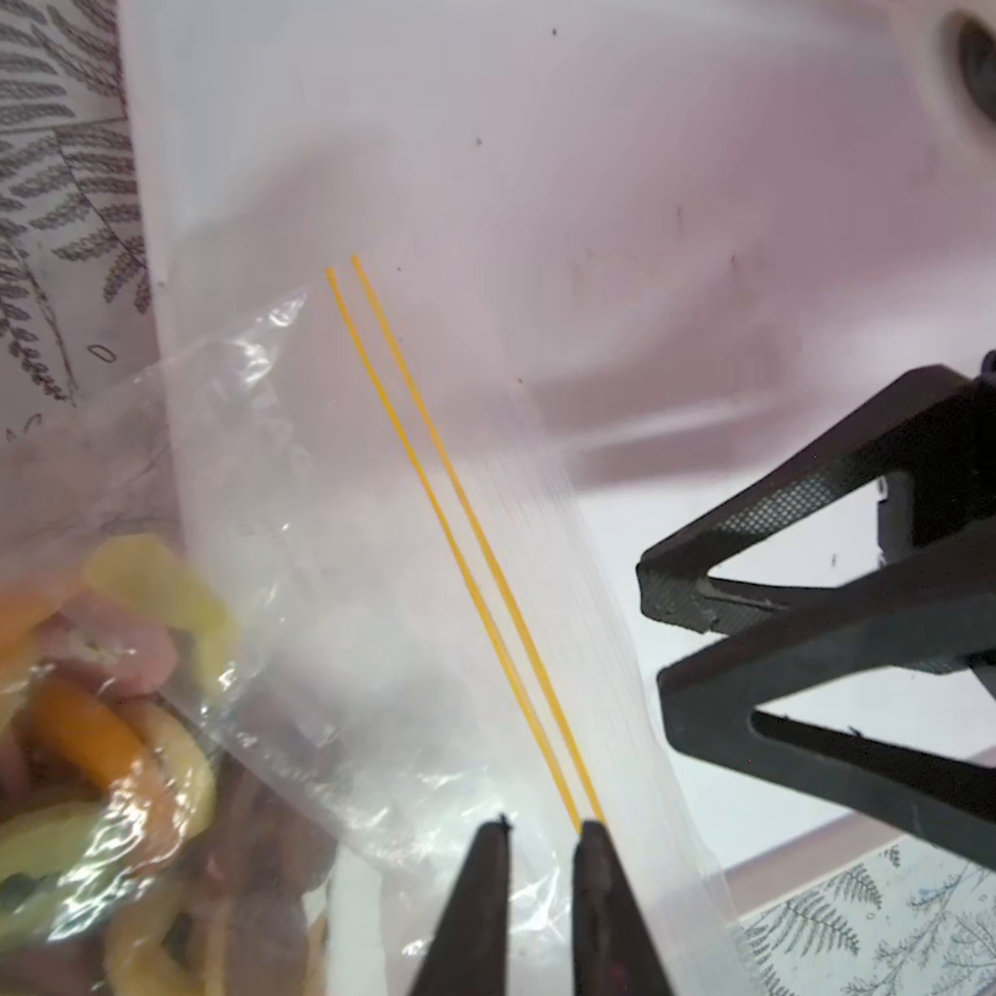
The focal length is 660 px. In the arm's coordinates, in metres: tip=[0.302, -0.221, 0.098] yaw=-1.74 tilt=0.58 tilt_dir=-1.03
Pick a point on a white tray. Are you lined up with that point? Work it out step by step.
White tray: at (646, 112)
Where the gripper would land: (406, 650)
Offset right in the image ≈ 0.068 m
Offset up in the image ≈ 0.131 m
Image right, in the arm's axes = (cos(yaw), sin(yaw)) = (cos(-1.74), sin(-1.74)) = (-0.168, -0.986)
Image up, in the arm's axes = (-sin(yaw), cos(yaw)) = (0.986, -0.168)
Move = offset right · image right + offset up · image up = 0.068 · (-0.168, -0.986) + 0.131 · (0.986, -0.168) = (0.118, -0.089) m
New position = tip + move = (0.302, -0.221) + (0.118, -0.089) = (0.420, -0.310) m
Distance to move = √(0.118² + (-0.089)²) = 0.148 m
Lined up (within 0.02 m)? 0.148 ≥ 0.02, so no
